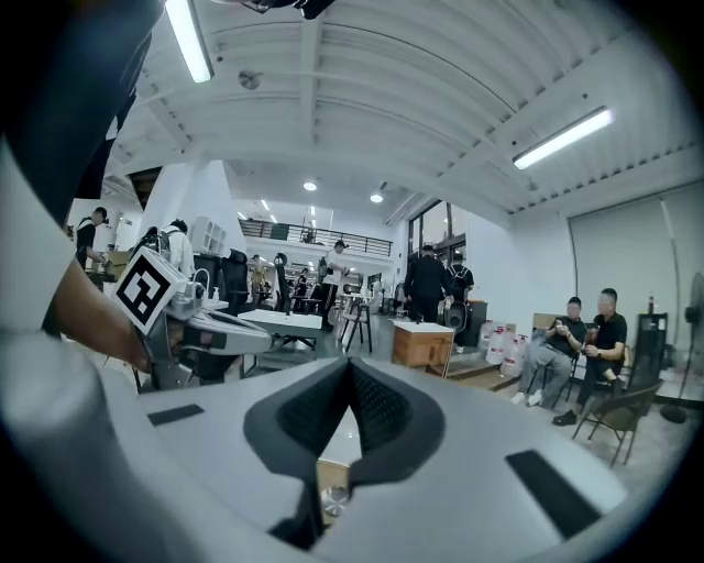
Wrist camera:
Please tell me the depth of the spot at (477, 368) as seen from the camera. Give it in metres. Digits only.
1.81
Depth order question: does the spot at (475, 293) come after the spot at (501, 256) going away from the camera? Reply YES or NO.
YES
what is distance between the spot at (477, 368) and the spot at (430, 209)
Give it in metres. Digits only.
5.78
